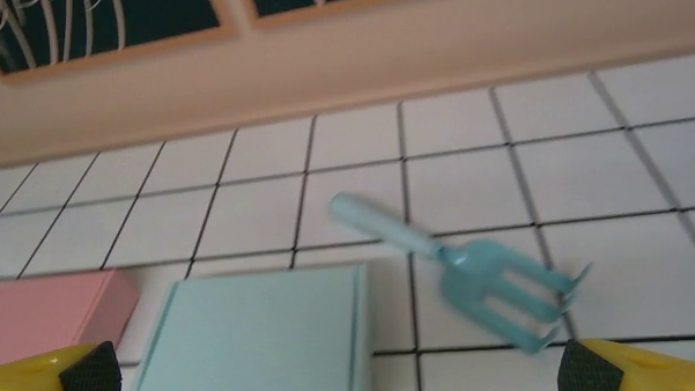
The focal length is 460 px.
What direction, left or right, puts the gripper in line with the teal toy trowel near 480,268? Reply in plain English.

Going by the photo, right.

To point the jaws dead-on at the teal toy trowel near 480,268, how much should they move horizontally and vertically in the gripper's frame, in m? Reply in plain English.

It's 0.110 m to the right and 0.123 m down in the gripper's frame.

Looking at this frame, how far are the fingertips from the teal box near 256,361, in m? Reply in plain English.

I'd put it at 0.211 m.

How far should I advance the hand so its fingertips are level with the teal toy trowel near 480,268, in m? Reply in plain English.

0.208 m ahead.

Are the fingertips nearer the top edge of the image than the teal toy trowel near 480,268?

No.

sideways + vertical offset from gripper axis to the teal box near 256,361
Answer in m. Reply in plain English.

The in-plane displacement from the gripper axis to the teal box near 256,361 amounts to 0.047 m to the left and 0.148 m down.

